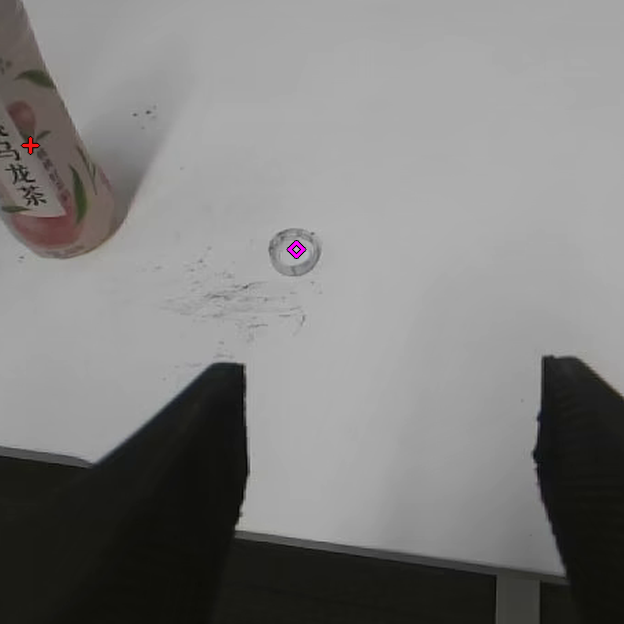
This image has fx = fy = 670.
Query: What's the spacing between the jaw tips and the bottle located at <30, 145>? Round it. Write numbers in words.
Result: Thirty-three centimetres.
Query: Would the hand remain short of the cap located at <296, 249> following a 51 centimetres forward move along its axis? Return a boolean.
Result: False
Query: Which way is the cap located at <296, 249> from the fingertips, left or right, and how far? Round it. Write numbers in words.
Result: Six centimetres to the left.
